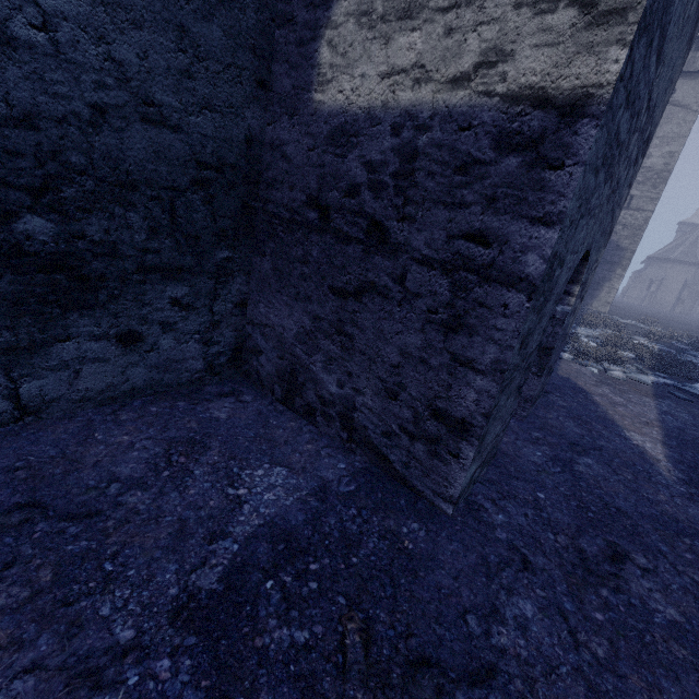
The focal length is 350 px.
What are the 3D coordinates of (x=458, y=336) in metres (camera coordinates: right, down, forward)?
(0.69, -0.08, 2.23)

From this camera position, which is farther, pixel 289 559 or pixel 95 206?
pixel 95 206

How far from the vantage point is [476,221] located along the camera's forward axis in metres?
2.06

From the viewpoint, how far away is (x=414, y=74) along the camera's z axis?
7.09 feet

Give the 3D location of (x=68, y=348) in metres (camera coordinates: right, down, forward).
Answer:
(-2.00, 0.00, 2.49)

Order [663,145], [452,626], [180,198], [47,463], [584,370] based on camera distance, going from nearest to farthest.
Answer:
[452,626]
[47,463]
[180,198]
[584,370]
[663,145]

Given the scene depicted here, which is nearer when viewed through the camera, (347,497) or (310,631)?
(310,631)

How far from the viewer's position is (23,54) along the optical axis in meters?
1.86

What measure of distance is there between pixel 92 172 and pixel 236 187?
3.44 ft

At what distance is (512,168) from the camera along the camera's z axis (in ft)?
6.25

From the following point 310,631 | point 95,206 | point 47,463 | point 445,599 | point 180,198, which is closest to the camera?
point 310,631

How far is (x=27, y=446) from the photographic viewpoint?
7.41 feet

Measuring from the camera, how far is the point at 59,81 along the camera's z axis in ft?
6.55

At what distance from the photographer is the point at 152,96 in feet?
7.68

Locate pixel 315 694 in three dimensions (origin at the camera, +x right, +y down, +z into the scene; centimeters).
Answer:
(-14, 136, 138)

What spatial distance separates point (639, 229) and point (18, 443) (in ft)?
97.2

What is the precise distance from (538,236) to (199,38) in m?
2.64

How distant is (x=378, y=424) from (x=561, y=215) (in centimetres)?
179

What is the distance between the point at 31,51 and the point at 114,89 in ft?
1.28

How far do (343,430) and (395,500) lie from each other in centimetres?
72

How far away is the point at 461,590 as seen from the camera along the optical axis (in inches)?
76.2

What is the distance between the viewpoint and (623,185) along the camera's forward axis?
3.35 m

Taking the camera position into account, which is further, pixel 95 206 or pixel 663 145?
pixel 663 145
